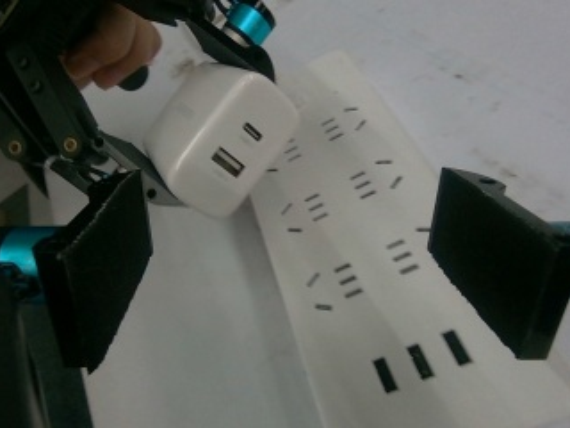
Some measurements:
* **which farther the power strip at (364, 268) or the surface at (214, 189):** power strip at (364, 268)
* **more remote of the surface at (97, 280) and the surface at (519, 116):** surface at (519, 116)
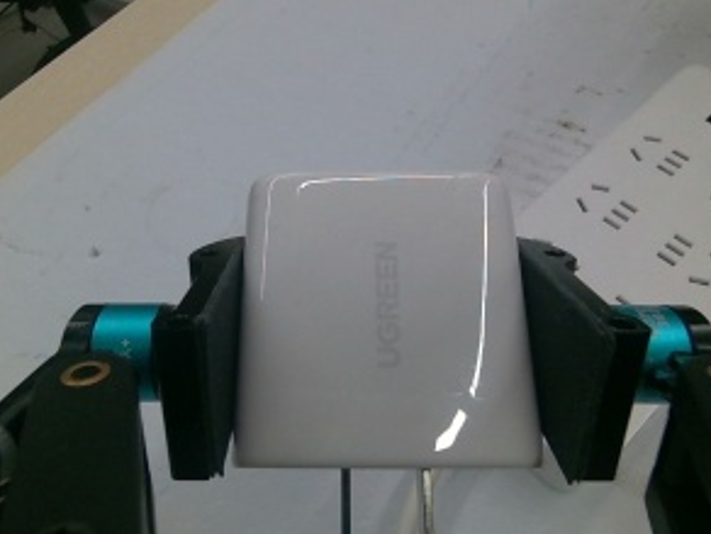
* **which farther the power strip at (692, 201) or the surface at (505, 393):** power strip at (692, 201)
* **more remote of the surface at (388, 106) and the surface at (310, 13):** surface at (310, 13)
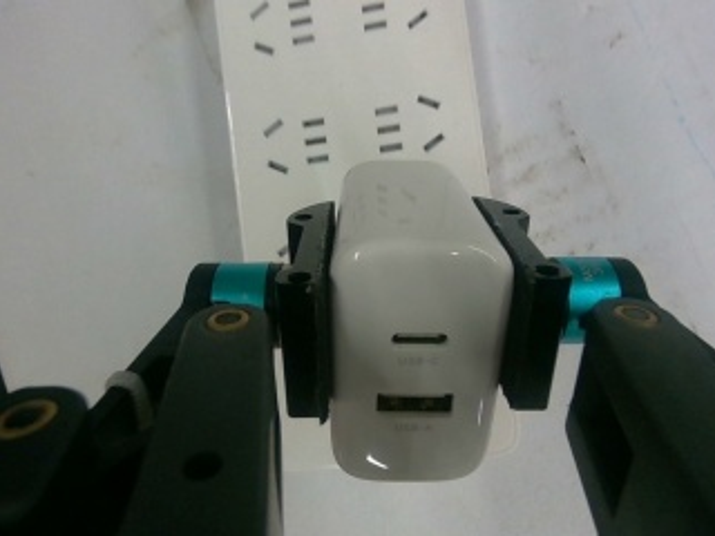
* **which farther the white charger at (418, 336) or the surface at (79, 112):** surface at (79, 112)
* **more remote of the surface at (309, 304) and the surface at (148, 130):** surface at (148, 130)
